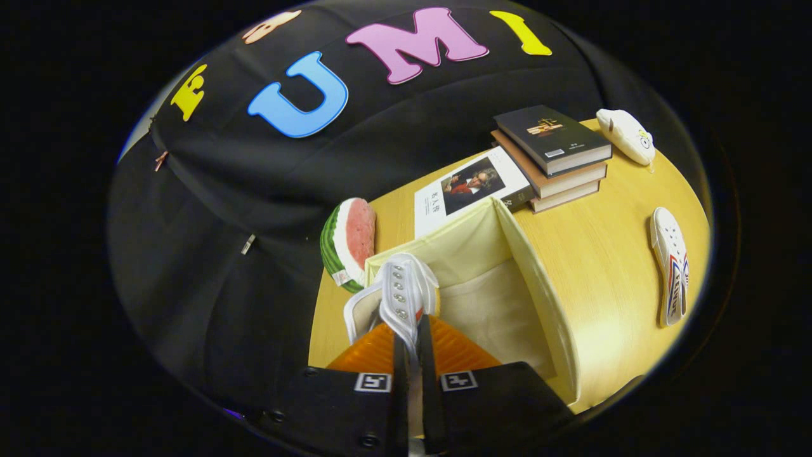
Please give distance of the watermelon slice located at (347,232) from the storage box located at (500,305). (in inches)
Approx. 14.8in.
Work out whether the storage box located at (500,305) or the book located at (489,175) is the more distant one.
The book.
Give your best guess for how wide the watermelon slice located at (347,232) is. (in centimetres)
Approx. 13.8cm.
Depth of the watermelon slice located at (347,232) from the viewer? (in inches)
Approx. 19.1in.
